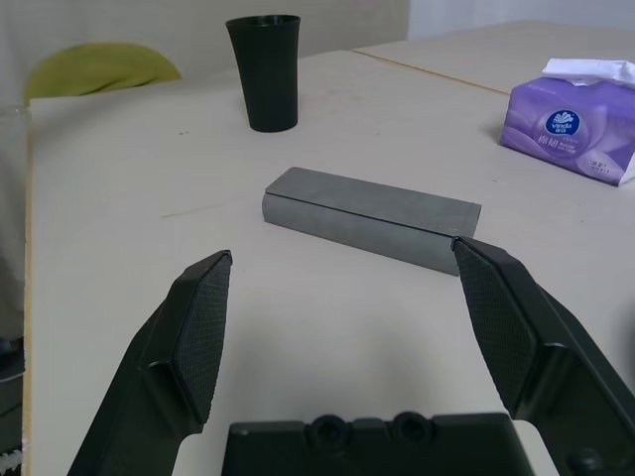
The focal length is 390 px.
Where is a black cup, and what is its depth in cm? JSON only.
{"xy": [263, 40], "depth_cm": 41.3}
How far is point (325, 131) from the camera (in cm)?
47.7
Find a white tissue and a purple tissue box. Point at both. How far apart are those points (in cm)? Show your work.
White tissue: pixel (578, 71), depth ≈ 36.7 cm
Purple tissue box: pixel (578, 128), depth ≈ 34.7 cm
Gap in the image plane ≈ 6.0 cm
Depth gap = 36.7 - 34.7 = 2.0 cm
Distance = √(gap in the image plane² + depth gap²) = √(6.0² + 2.0²) = 6.3 cm
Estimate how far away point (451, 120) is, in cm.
48.8
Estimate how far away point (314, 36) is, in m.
1.293
